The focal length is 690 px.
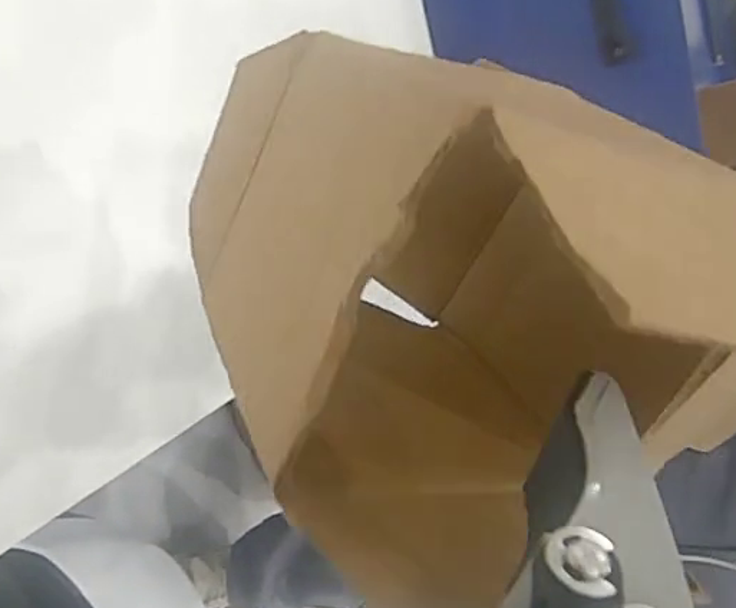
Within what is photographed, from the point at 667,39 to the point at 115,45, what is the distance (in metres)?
0.487

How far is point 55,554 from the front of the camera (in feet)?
2.000

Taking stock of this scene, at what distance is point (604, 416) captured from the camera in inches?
4.68

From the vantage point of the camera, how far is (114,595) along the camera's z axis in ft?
2.066

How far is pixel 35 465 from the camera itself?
0.250m

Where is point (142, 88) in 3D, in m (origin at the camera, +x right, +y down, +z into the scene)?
(-0.108, -0.106, 0.325)

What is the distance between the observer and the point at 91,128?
0.965ft

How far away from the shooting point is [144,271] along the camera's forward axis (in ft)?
1.022

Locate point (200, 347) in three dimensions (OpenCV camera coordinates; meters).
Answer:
(-0.083, 0.022, 0.338)

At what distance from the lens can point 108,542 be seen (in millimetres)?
669

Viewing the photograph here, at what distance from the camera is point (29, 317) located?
25.6 cm

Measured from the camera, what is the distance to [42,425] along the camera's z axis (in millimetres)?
255

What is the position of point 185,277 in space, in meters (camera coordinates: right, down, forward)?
(-0.089, -0.014, 0.334)
